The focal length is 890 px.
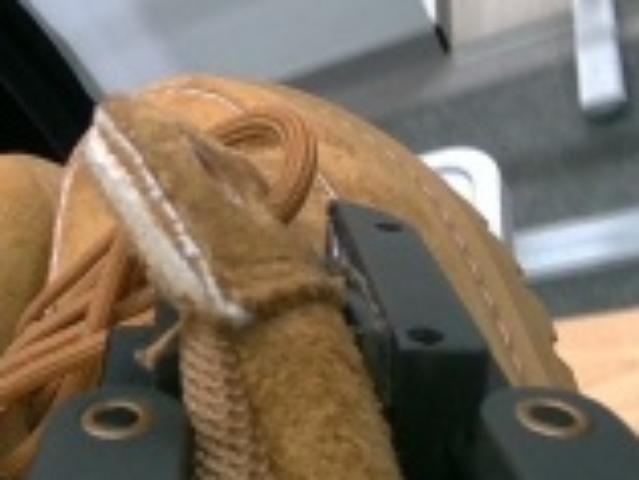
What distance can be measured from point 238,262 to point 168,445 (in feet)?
0.081

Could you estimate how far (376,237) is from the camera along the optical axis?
4.24 inches

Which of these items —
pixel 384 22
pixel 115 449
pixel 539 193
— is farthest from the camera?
pixel 384 22

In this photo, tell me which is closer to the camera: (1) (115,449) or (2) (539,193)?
(1) (115,449)

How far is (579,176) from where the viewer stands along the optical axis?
1413 millimetres

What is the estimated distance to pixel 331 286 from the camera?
9.1 cm

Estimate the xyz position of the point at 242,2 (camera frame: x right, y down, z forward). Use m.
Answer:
(-0.155, -0.467, 1.719)

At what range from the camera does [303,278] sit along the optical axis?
9.0 centimetres

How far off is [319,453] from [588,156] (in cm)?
142.7

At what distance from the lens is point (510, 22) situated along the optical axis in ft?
5.717

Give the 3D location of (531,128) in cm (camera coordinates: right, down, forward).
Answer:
(34.7, -18.8, 153.2)

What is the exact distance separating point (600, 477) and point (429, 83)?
170.0cm

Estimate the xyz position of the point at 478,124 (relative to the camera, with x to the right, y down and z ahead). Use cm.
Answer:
(27.1, -20.4, 159.4)

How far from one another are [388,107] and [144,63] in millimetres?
523

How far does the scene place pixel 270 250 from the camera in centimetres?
9.4

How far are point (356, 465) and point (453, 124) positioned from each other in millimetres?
1582

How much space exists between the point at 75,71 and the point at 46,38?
0.107 meters

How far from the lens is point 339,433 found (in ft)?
0.252

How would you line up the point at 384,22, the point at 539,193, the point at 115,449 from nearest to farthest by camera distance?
the point at 115,449 < the point at 539,193 < the point at 384,22

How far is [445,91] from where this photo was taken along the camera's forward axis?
168.7cm

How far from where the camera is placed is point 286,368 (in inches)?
3.20
